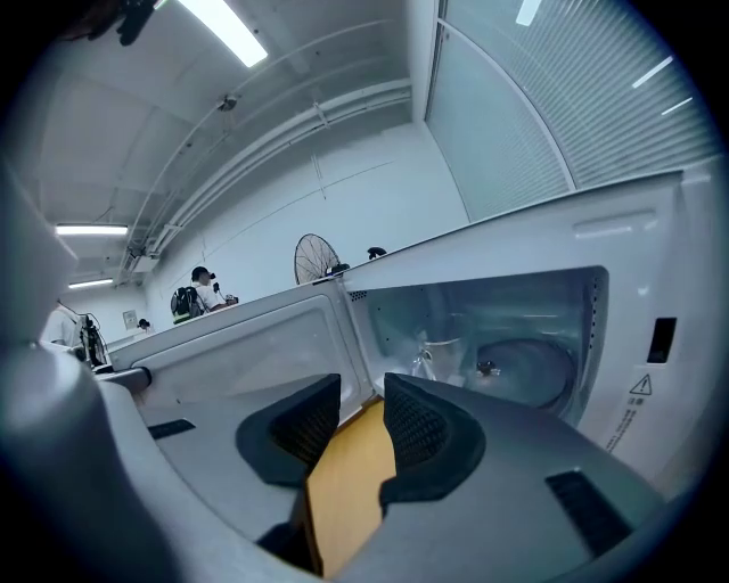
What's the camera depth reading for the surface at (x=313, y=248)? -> Seen from the camera, the surface at (x=313, y=248) lies at a depth of 1.36 metres.
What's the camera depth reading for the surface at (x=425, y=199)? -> Seen from the camera, the surface at (x=425, y=199) lies at a depth of 1.63 metres.
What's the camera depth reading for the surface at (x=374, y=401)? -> Seen from the camera, the surface at (x=374, y=401) lies at a depth of 0.30 metres.
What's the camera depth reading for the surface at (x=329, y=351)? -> Seen from the camera, the surface at (x=329, y=351) lies at a depth of 0.27 metres.
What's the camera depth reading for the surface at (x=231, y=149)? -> Seen from the camera, the surface at (x=231, y=149) lies at a depth of 1.73 metres.
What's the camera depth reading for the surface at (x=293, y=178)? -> Seen from the camera, the surface at (x=293, y=178) lies at a depth of 1.97 metres.
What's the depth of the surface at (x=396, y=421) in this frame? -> The surface at (x=396, y=421) sits 0.09 metres from the camera.
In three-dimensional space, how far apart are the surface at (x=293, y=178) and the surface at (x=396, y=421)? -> Taking depth into account, the surface at (x=293, y=178) and the surface at (x=396, y=421) are 2.58 metres apart.
